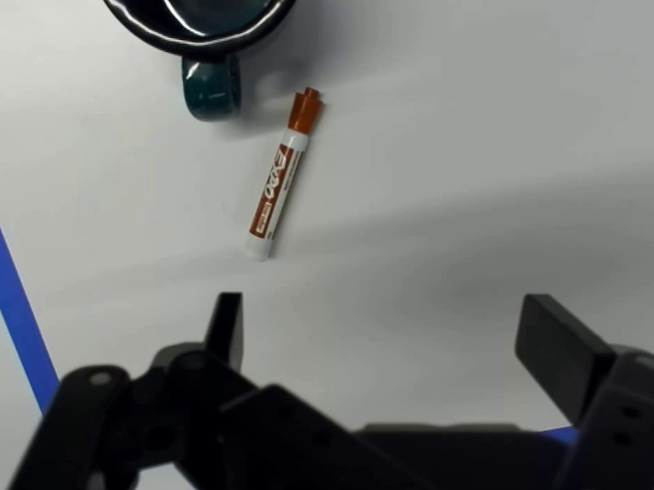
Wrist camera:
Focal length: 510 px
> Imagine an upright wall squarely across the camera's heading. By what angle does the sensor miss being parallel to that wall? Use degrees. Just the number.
73
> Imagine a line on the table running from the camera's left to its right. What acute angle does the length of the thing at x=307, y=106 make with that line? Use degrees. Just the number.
69
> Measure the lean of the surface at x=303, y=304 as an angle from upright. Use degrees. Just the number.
90
